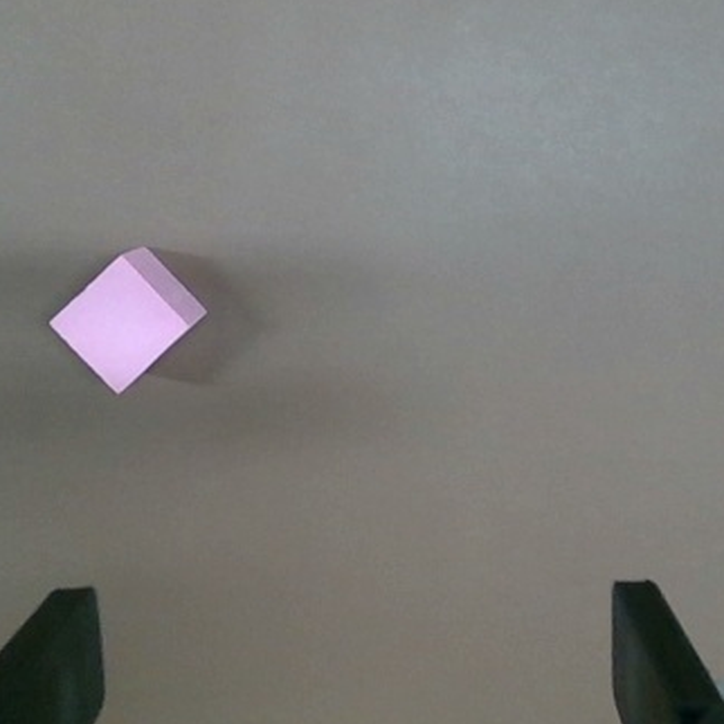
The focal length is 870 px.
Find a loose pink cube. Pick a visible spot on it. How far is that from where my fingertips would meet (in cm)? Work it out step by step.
Where the fingertips would meet: at (359, 594), depth ≈ 16.4 cm
Loose pink cube: at (131, 320), depth ≈ 51.8 cm
Forward = object depth - fingertip depth = 51.8 - 16.4 = 35.4 cm
Right of the fingertips ≈ -15.9 cm
Down from the fingertips ≈ -3.4 cm
Total distance = √(forward² + right² + down²) = √(35.4² + (-15.9)² + (-3.4)²) = 39.0 cm
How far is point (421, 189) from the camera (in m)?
0.571
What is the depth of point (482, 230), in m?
0.576
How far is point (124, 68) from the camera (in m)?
0.554
